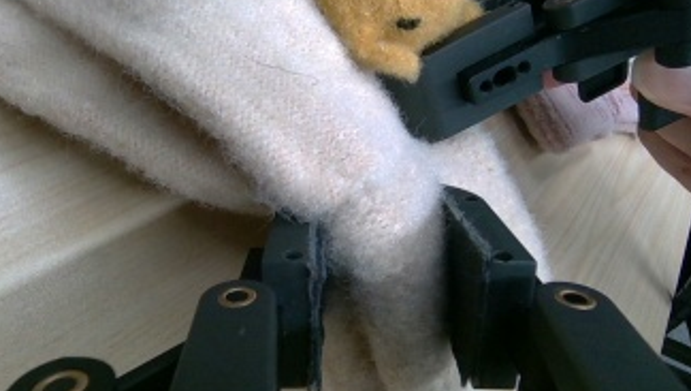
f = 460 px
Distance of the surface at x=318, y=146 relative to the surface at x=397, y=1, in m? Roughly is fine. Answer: The 3D distance between the surface at x=397, y=1 and the surface at x=318, y=146 comes to 0.05 m.
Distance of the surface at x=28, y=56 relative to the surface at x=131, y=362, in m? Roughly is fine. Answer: The 3D distance between the surface at x=131, y=362 and the surface at x=28, y=56 comes to 0.06 m.
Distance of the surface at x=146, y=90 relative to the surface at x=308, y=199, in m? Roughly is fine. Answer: The 3D distance between the surface at x=308, y=199 and the surface at x=146, y=90 comes to 0.04 m.
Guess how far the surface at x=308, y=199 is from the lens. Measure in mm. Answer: The surface at x=308, y=199 appears at a camera distance of 82 mm.
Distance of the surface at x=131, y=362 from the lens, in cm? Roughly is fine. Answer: Looking through the camera, the surface at x=131, y=362 is about 10 cm away.
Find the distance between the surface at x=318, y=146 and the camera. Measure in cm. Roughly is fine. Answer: From the viewpoint of this photo, the surface at x=318, y=146 is 8 cm away.
